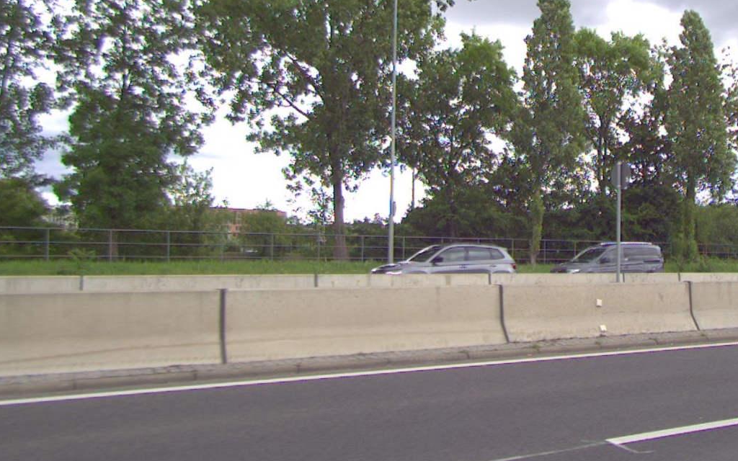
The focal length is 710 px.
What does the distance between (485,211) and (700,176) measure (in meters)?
11.6

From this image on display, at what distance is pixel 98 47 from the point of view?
32.5 meters

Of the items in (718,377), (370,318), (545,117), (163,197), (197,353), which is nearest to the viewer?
(718,377)

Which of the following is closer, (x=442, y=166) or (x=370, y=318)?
(x=370, y=318)

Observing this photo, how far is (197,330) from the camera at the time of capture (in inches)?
310

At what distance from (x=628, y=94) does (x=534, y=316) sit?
111ft

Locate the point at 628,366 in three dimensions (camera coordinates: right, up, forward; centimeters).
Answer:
(285, -146, 747)

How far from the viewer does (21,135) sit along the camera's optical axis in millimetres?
30138

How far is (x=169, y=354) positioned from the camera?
7658 millimetres

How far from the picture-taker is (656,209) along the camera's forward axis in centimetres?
4043

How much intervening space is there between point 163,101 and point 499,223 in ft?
62.6

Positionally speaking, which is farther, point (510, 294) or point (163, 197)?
point (163, 197)

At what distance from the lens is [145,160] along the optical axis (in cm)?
3023

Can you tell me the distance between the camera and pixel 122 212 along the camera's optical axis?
100 ft

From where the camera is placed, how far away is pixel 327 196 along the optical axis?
38713mm

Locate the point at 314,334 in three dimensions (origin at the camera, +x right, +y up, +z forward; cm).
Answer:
(-59, -113, 829)

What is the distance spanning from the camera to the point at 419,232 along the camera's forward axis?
128 ft

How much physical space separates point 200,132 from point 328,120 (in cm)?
556

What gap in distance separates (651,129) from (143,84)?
92.0ft

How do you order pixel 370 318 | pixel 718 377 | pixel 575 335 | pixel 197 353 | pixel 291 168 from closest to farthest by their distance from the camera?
pixel 718 377, pixel 197 353, pixel 370 318, pixel 575 335, pixel 291 168

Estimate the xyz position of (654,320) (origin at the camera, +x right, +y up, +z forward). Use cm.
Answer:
(429, -130, 1013)

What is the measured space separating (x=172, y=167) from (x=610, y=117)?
2456 cm

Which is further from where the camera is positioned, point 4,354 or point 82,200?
point 82,200
